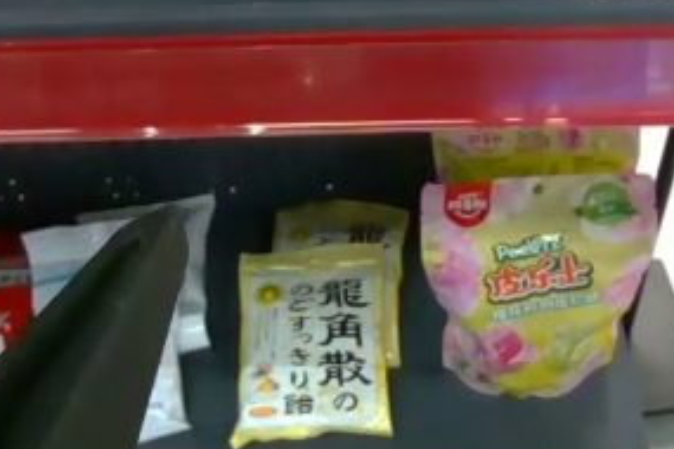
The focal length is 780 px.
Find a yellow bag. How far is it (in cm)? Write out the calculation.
Pixel: (310, 291)
Edges: (304, 251), (312, 435)
Span in pixels = √((312 − 304)² + (435 − 251)²) = 184 px
Actual span ≈ 17.1 cm
Distance = focal length × actual span ÷ span in pixels = 780 × 17.1 ÷ 184 = 72.5 cm
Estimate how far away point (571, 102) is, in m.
0.31
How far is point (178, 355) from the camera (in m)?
0.70
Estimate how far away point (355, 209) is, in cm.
78.1
